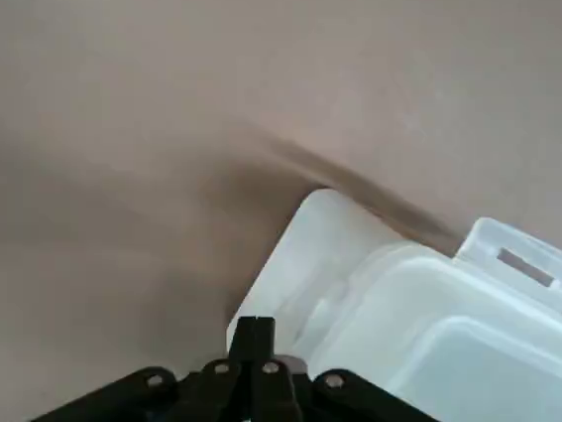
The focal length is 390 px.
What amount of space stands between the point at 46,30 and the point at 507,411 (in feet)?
0.876

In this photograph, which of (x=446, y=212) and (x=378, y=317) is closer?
(x=378, y=317)

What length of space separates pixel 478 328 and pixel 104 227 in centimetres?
20.2

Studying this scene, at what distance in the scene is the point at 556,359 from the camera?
147 millimetres

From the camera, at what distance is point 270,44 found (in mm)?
213

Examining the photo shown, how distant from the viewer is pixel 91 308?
0.246 meters

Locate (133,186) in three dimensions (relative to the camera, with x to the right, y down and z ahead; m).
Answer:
(-0.087, -0.015, 0.225)

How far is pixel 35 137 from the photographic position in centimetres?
20.5

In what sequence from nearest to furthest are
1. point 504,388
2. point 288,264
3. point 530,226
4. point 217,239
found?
1. point 504,388
2. point 288,264
3. point 217,239
4. point 530,226

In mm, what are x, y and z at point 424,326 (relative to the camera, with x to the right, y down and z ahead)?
(47, 38, 127)

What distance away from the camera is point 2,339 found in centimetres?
24.1

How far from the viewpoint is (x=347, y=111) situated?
23.6cm

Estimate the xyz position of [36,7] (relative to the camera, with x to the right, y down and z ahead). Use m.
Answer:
(-0.119, -0.099, 0.185)

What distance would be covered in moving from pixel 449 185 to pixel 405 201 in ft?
0.111

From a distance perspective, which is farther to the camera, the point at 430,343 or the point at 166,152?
the point at 166,152

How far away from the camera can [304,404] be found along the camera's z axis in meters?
0.101

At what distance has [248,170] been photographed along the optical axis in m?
0.236

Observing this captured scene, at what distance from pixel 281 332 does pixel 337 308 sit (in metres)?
0.043

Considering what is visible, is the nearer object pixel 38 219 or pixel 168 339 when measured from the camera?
pixel 38 219

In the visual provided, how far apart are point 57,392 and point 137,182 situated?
0.537 ft

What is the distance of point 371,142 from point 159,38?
5.44 inches

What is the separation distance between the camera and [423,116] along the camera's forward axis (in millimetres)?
248

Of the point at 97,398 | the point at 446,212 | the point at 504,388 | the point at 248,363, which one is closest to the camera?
the point at 97,398
